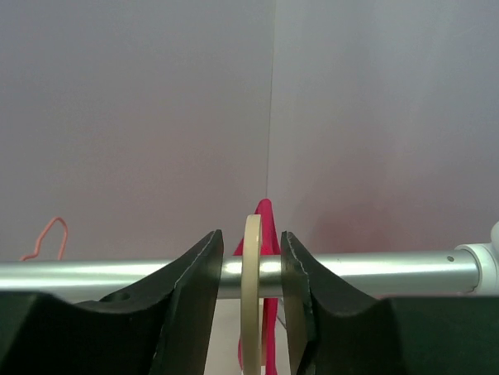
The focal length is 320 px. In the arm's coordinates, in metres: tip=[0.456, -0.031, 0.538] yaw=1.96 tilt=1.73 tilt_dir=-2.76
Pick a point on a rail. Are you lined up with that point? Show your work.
Rail: pixel (380, 273)
Spot straight below the gripper: (250, 239)
Offset right in the image ~ 0.060 m
Offset up in the image ~ -0.010 m
Image right, in the arm's axes = (cos(yaw), sin(yaw)) = (cos(1.96), sin(1.96)) = (-0.379, 0.925)
Image up, in the arm's axes = (-sin(yaw), cos(yaw)) = (-0.925, -0.379)
Move = offset right * image right + offset up * image up = 0.060 * (-0.379, 0.925) + (-0.010) * (-0.925, -0.379) = (-0.013, 0.059) m
New position = tip + move = (0.456, -0.031) + (-0.013, 0.059) = (0.443, 0.028) m
Distance to move = sqrt((-0.013)**2 + 0.059**2) = 0.060 m
Lined up (within 0.02 m)? 0.060 >= 0.02, so no
